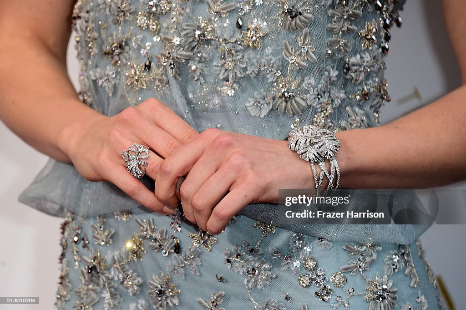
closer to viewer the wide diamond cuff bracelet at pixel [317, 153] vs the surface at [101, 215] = wide diamond cuff bracelet at pixel [317, 153]
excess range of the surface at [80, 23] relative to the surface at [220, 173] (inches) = 7.5
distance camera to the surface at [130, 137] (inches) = 27.1
